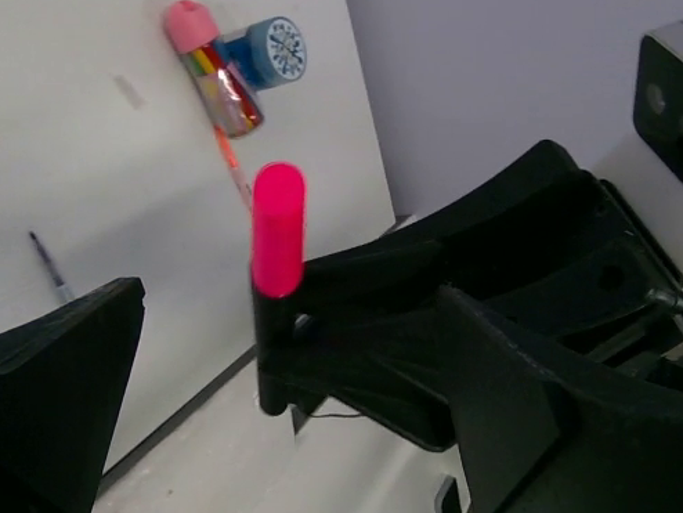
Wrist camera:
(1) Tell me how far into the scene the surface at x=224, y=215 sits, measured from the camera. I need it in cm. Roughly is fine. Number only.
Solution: 55
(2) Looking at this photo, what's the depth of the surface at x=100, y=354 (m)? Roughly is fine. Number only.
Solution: 0.12
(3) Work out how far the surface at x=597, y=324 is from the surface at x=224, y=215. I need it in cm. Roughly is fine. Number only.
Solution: 44
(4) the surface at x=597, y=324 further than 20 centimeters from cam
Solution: No.
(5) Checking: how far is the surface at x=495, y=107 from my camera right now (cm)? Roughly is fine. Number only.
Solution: 76
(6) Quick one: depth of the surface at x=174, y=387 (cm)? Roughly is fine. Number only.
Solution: 50
